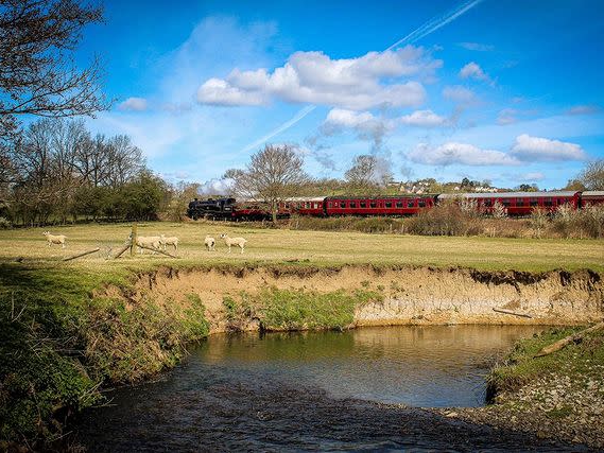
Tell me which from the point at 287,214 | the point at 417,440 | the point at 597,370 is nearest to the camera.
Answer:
the point at 417,440

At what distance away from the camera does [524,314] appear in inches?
988

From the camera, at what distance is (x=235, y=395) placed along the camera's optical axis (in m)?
14.0

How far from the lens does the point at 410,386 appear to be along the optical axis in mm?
15153

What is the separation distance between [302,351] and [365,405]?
250 inches

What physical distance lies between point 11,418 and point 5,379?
1.00m

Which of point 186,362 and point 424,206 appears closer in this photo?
point 186,362

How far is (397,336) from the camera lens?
2201 cm

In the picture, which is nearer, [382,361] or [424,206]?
[382,361]

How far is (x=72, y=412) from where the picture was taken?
12127 mm

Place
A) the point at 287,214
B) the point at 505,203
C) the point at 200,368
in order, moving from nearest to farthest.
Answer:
the point at 200,368, the point at 505,203, the point at 287,214

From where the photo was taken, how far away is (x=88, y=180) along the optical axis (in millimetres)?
15065

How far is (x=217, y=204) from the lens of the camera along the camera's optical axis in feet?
251

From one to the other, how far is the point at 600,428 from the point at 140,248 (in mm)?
24433

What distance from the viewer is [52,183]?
13945 millimetres

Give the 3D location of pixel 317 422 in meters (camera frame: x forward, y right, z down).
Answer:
(12.02, 0.37, 4.53)

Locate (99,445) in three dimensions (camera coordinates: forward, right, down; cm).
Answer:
(1074, -413, 446)

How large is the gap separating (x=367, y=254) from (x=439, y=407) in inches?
772

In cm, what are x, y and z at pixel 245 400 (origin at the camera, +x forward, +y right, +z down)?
(1356, -146, 451)

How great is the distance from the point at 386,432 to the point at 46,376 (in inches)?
300

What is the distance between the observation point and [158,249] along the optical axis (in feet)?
90.7

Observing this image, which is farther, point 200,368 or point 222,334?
point 222,334

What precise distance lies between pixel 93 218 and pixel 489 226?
166ft
